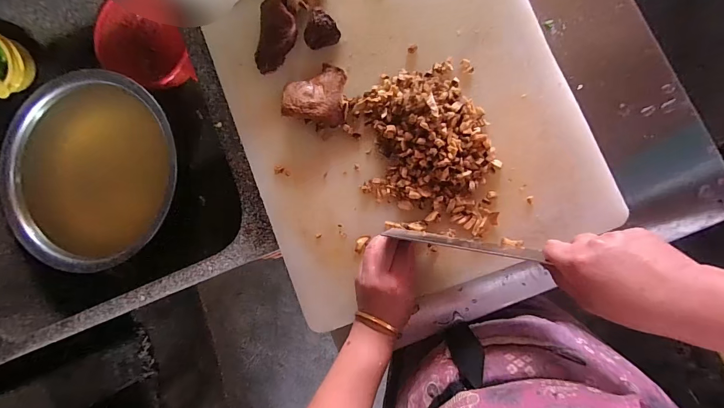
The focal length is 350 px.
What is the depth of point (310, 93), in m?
0.421
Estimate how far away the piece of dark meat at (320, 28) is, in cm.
44.7
